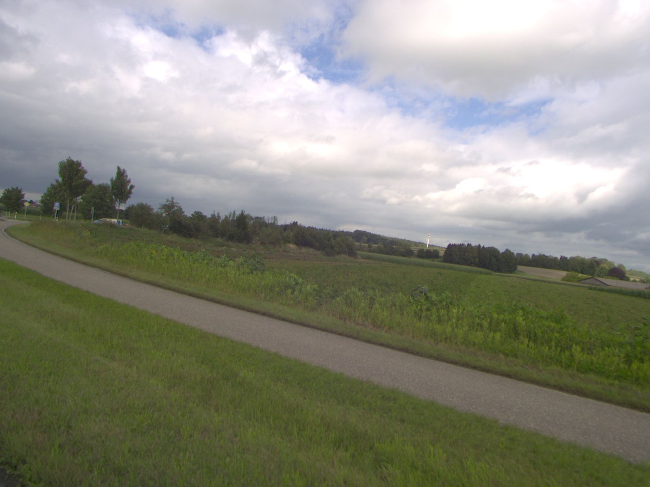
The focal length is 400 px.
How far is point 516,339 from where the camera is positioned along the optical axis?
348 inches

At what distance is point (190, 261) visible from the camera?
55.1ft

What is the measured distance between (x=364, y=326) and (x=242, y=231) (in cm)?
6684

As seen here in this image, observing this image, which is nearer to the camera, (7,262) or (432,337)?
(432,337)

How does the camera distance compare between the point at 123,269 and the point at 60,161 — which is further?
the point at 60,161

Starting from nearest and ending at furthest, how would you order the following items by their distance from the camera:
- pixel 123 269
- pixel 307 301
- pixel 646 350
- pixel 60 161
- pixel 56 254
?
pixel 646 350
pixel 307 301
pixel 123 269
pixel 56 254
pixel 60 161

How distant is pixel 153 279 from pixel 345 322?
6.93m

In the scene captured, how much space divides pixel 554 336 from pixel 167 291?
9.65 metres

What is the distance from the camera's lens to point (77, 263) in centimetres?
1599

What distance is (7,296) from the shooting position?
7491 millimetres

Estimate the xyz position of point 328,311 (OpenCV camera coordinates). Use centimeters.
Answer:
(10, 163, 998)

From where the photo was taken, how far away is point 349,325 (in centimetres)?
875

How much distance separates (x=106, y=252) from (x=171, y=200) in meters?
43.3

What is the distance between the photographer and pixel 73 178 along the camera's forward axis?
4436 centimetres

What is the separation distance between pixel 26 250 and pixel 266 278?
11.6 m

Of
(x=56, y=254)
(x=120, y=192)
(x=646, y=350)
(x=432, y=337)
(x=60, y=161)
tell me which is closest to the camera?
(x=646, y=350)

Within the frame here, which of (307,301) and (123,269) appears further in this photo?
(123,269)

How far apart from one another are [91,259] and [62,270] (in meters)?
3.76

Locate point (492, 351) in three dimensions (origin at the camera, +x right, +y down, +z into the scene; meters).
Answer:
(3.30, 2.06, 7.76)

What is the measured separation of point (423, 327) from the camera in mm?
8848

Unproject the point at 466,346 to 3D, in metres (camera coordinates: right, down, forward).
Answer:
(2.89, 2.02, 8.00)

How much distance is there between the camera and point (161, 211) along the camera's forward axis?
58990mm

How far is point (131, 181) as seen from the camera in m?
52.2
